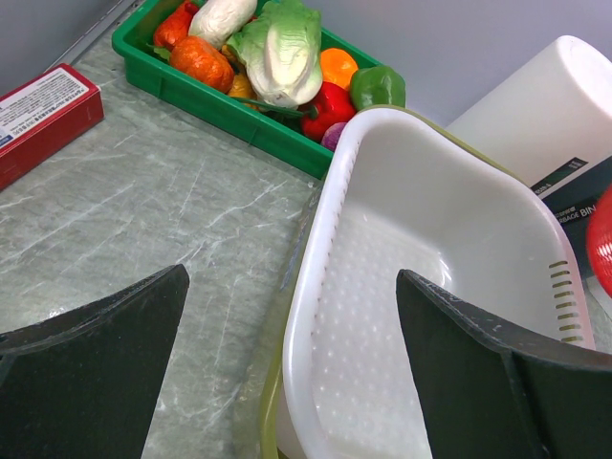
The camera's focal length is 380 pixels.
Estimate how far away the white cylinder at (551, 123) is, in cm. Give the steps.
Real size ≈ 15.4 cm
Edges: (513, 75), (587, 168)
Size in pixels = √((587 - 513)² + (168 - 75)²) = 119 px
Distance = focal length · real size / size in pixels = 380 · 15.4 / 119 = 49.2 cm
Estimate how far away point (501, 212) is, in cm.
43.3
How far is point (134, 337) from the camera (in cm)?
10.6
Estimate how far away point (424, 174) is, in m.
0.42
